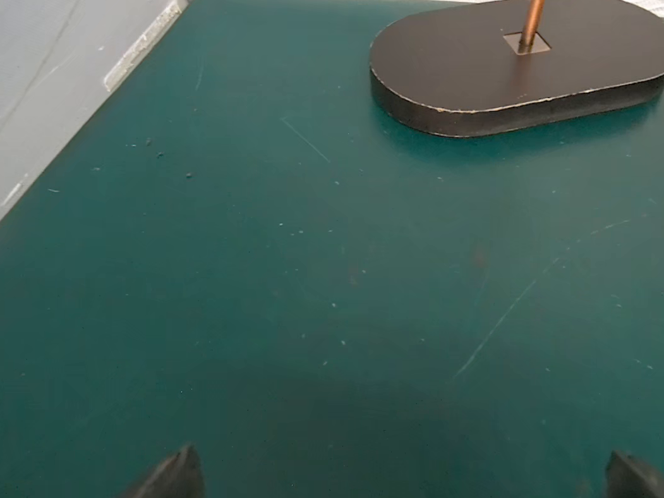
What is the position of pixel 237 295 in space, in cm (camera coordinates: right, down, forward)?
(-4.1, 2.0, 20.4)

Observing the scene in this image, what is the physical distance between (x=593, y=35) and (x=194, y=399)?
31.3cm

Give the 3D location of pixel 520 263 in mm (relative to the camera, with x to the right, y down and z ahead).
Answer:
(91, 7, 192)

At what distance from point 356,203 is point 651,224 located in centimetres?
15.4

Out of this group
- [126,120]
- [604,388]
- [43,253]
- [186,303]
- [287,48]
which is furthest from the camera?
[287,48]

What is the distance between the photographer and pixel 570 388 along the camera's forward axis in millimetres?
156

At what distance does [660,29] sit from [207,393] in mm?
350

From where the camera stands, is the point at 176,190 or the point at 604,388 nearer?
the point at 604,388

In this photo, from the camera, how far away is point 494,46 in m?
0.269

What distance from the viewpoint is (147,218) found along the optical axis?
0.789 feet

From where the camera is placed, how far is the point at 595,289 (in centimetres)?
17.8

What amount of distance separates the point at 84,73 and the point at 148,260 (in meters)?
0.207

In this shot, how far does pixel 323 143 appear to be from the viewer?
0.855 feet

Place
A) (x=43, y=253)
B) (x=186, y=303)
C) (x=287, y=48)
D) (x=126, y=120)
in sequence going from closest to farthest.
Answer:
(x=186, y=303)
(x=43, y=253)
(x=126, y=120)
(x=287, y=48)

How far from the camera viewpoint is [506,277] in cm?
18.9

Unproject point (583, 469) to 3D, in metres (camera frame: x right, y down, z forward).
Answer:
(0.090, 0.074, 0.140)

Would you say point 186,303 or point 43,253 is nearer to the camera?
point 186,303

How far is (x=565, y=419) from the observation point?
0.150 m

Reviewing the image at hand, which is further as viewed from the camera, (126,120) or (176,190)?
(126,120)

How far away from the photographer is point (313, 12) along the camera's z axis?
359 millimetres

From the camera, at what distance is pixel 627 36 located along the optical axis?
10.26 inches

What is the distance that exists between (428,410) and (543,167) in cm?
14.7

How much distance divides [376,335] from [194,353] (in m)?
0.076
